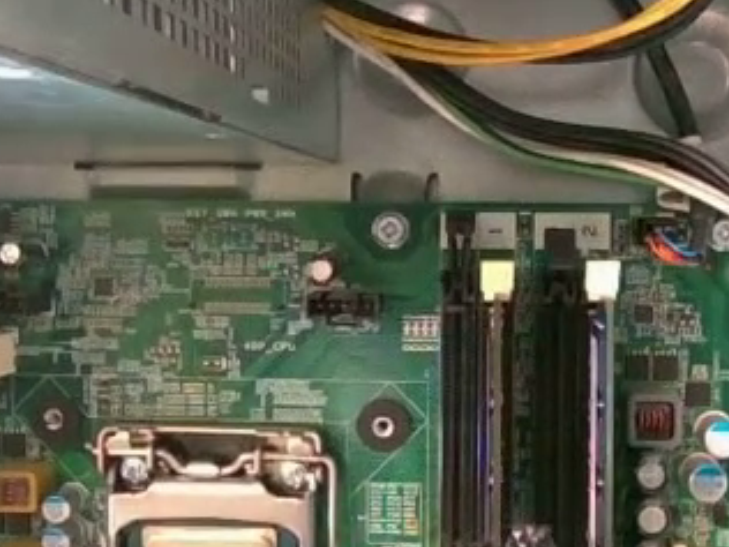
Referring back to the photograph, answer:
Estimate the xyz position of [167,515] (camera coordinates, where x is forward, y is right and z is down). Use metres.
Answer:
(0.207, -0.043, 0.053)

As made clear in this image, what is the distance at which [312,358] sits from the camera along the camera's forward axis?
20.6 cm

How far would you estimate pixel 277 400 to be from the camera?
20.7 centimetres

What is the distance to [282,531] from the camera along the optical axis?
20.5cm

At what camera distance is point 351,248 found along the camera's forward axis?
0.204m

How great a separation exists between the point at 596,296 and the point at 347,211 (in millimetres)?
58

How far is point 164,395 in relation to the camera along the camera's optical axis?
0.211 metres

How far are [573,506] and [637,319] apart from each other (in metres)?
0.043

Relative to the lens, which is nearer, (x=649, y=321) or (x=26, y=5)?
(x=26, y=5)

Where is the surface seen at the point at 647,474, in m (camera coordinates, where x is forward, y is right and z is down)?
(0.186, 0.058, 0.041)

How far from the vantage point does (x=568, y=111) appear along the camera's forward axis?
0.664ft

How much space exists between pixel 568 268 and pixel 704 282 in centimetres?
3.2

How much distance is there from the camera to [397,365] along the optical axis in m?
0.203

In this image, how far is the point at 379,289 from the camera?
202 mm

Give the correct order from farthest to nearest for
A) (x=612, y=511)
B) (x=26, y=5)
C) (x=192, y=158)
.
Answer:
1. (x=192, y=158)
2. (x=612, y=511)
3. (x=26, y=5)

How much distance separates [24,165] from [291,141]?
0.276ft

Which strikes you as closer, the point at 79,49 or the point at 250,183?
the point at 79,49

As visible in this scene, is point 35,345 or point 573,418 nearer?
point 573,418

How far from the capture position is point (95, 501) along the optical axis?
0.213m

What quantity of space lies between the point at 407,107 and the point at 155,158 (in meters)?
0.057

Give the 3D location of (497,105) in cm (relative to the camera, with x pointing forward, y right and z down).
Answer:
(19.0, 2.8, -3.6)

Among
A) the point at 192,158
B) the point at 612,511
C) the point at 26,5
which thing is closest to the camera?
the point at 26,5

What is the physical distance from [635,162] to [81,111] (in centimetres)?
12.1
